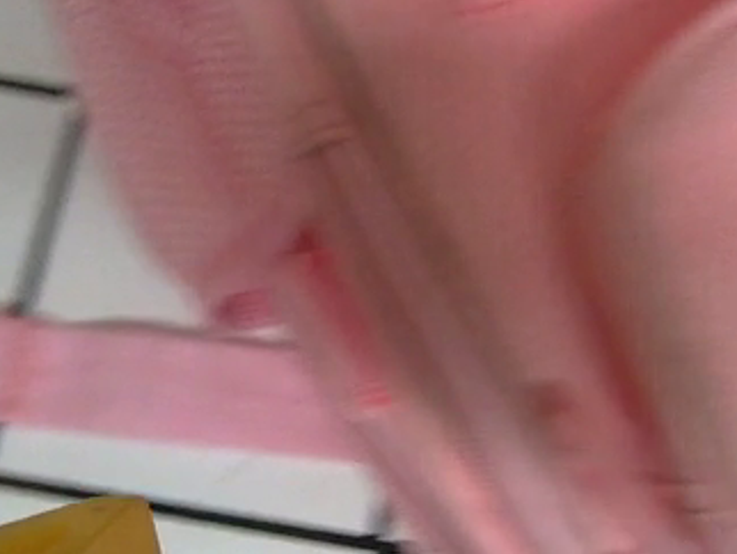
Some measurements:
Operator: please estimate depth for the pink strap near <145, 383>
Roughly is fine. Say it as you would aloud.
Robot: two hundred thirty-five millimetres
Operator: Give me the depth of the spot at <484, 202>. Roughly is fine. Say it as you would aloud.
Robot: one hundred fifty-eight millimetres
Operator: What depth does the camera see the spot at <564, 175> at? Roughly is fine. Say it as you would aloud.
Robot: one hundred fifty-two millimetres
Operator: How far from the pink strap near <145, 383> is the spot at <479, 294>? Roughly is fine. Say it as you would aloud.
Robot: one hundred ten millimetres
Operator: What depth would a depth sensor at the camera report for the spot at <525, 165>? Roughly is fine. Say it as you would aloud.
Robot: one hundred fifty-five millimetres
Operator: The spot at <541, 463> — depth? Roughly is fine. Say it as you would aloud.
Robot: one hundred fifty-seven millimetres
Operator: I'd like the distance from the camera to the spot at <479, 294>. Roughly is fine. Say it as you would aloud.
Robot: one hundred fifty-nine millimetres
